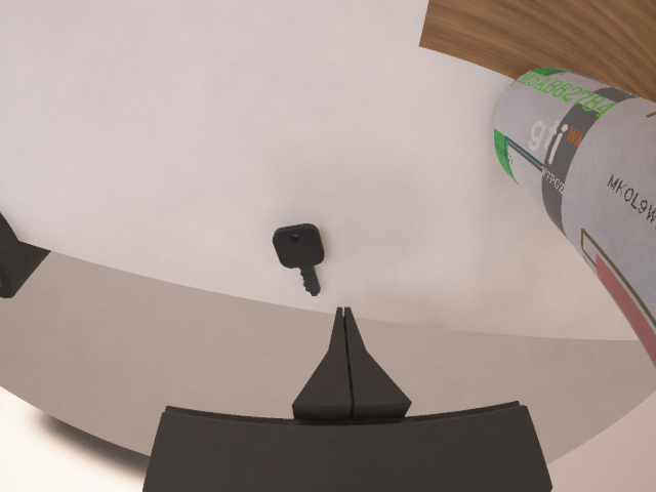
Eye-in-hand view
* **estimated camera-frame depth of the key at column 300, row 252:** 5.7 in
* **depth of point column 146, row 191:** 5.2 in
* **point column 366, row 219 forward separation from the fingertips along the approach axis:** 0.9 in
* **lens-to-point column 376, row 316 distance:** 7.0 in
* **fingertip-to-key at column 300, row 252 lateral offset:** left: 0.7 in
